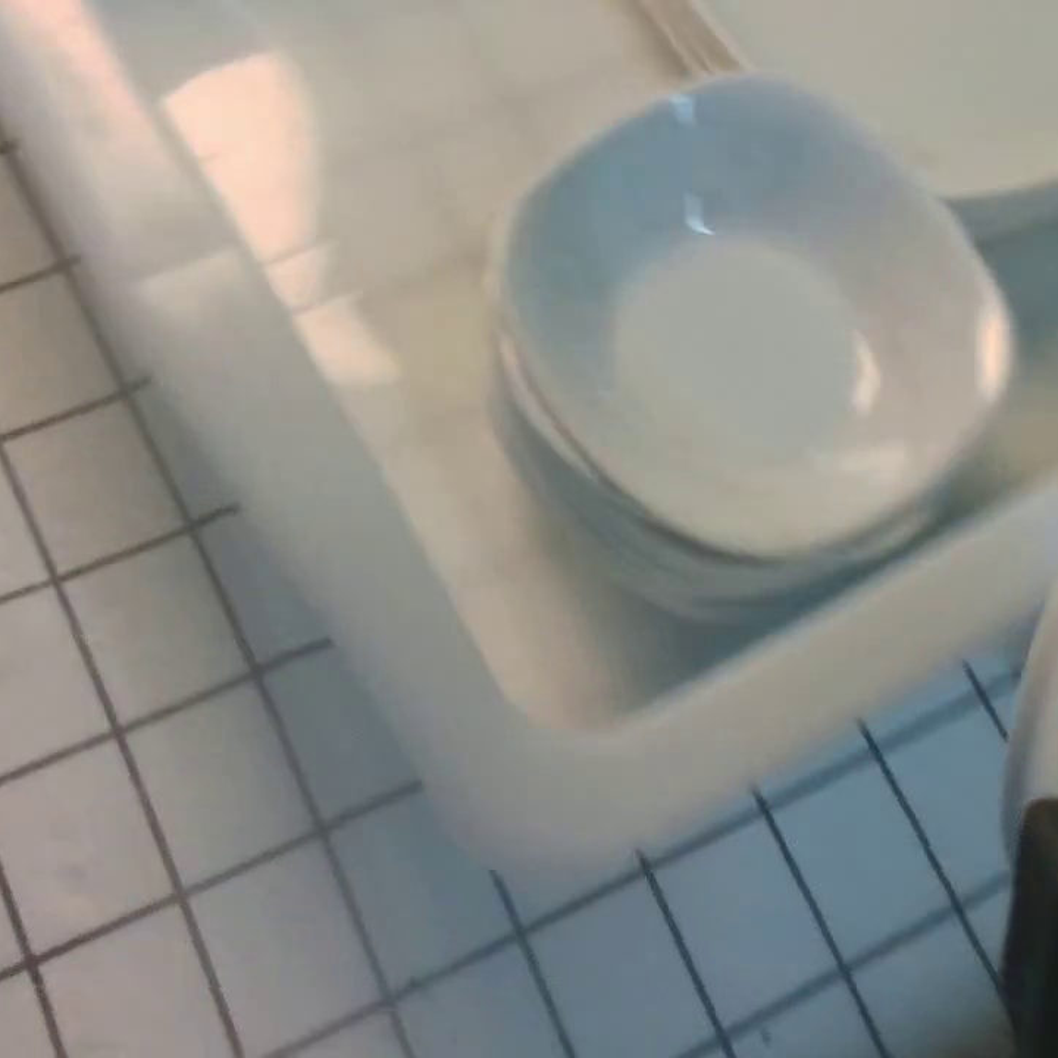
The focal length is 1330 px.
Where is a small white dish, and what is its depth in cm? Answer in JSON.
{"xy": [761, 332], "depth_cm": 37.7}
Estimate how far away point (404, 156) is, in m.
0.45
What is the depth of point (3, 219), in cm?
41.7
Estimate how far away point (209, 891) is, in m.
0.36
